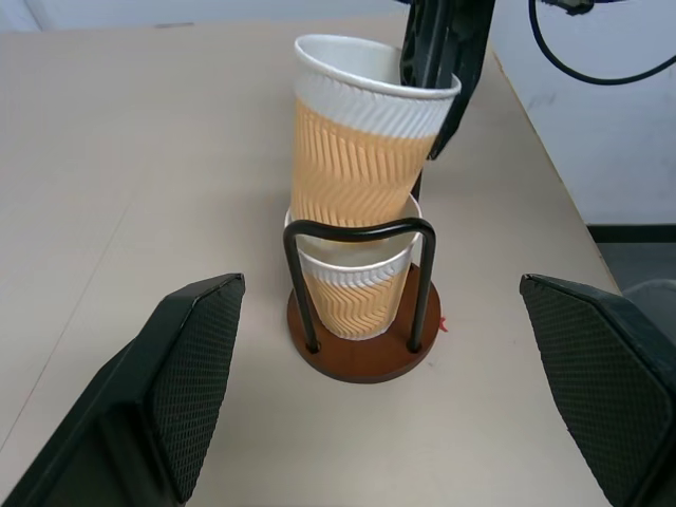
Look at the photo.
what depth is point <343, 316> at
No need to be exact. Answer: 239 millimetres
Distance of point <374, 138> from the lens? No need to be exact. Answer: 165 millimetres
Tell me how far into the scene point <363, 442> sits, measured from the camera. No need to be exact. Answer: 242 millimetres
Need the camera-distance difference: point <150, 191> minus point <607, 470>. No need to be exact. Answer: 327 millimetres
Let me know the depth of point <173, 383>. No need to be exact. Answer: 66 millimetres
